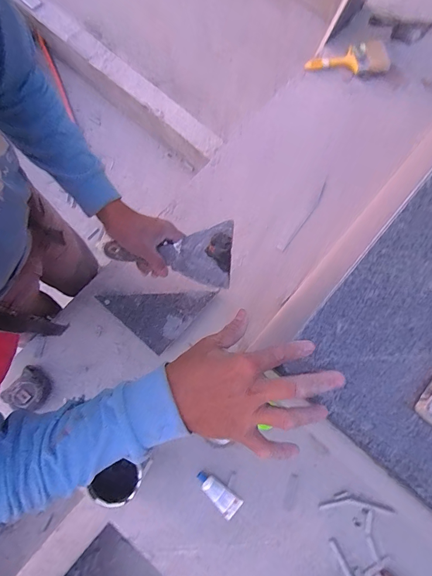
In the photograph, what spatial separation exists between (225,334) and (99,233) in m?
1.321

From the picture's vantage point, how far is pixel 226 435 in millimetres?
306

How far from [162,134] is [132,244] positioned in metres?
1.206

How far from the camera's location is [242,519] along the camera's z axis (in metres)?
0.713

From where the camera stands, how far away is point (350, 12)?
1.017m

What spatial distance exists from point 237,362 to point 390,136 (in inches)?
47.06

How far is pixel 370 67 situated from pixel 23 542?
2169 mm

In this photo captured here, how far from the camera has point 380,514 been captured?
0.713 m

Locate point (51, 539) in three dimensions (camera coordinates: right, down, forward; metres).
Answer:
(-0.573, 0.878, 1.150)

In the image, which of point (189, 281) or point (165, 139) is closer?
point (189, 281)

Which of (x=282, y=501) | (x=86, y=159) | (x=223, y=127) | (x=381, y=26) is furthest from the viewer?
(x=223, y=127)

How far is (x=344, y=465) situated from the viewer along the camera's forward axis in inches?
28.93

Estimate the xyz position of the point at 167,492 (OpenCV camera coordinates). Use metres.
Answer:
(-0.106, 0.446, 0.720)

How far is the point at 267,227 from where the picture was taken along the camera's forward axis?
856 millimetres

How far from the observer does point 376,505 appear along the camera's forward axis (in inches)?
28.26

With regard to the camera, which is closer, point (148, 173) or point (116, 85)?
point (116, 85)

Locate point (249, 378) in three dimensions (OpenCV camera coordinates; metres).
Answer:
(0.030, 0.082, 0.298)

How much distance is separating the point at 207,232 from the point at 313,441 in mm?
541

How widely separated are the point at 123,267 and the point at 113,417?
590 mm

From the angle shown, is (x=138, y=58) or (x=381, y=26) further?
(x=138, y=58)

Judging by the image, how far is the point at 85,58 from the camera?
4.839ft

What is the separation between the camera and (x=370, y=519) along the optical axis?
714 millimetres

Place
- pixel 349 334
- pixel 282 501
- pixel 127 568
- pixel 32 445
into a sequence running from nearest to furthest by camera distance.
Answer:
pixel 32 445, pixel 349 334, pixel 282 501, pixel 127 568
